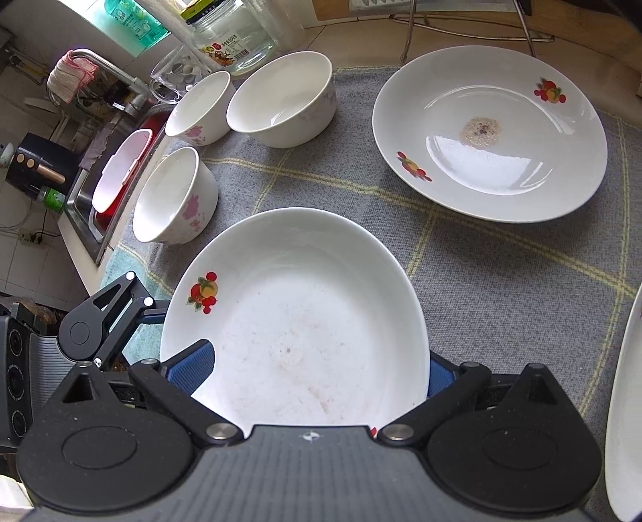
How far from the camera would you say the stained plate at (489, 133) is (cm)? 18.2
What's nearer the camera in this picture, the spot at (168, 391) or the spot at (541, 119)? spot at (168, 391)
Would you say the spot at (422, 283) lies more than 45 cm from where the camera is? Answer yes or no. No
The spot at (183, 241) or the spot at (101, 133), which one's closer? spot at (183, 241)
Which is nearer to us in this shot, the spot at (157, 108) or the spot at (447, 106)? spot at (447, 106)
